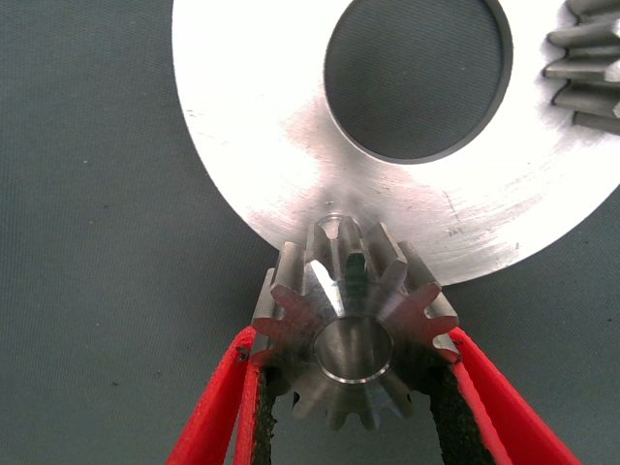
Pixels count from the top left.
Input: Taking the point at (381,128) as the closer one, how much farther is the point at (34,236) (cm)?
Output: 2.6 centimetres
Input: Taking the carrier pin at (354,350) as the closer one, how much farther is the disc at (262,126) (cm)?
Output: 3.8 centimetres
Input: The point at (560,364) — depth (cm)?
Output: 14.6 centimetres
